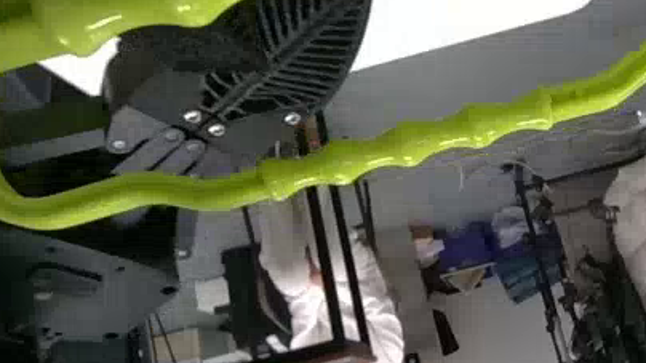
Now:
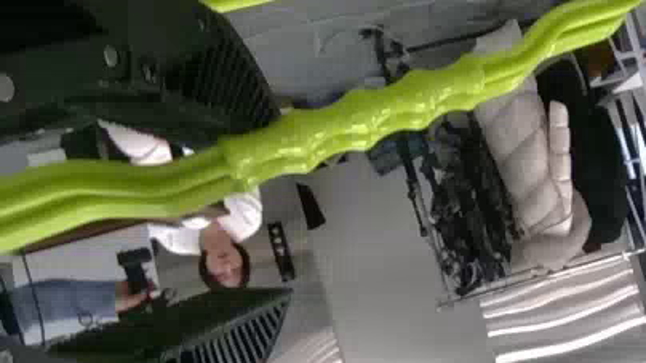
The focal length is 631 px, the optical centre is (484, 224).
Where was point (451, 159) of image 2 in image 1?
[593, 293]
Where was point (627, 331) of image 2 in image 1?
out of view
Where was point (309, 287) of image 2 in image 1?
out of view
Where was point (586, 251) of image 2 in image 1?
out of view
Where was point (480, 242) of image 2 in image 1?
out of view
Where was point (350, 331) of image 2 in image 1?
out of view
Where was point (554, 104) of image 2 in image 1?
out of view
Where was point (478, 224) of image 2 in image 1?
out of view
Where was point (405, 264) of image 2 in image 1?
out of view
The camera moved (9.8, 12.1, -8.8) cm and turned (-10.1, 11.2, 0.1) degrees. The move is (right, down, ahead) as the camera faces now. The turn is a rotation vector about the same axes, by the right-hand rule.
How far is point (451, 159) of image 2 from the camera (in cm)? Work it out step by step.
Same point in image 1: (593, 293)
Lens distortion: small
Without the rotation = (593, 293) rotated by (10.1, -11.2, -0.1) degrees = (468, 181)
Parallax in y = 181 − 159 = 22 px
Pixels from centre = 181 − 224 = -43 px
Depth = (focal length × move down − pixels from centre × move ahead) ÷ parallax = (631 × 12.1 − (-43) × (-8.8)) ÷ 22 = (7635.1 − 378.4) ÷ 22 = 7256.7 ÷ 22 = 329.8 cm
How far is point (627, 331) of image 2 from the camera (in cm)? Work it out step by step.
Same point in image 1: out of view, so can't triangulate
Depth by eye ≈ 403.0 cm
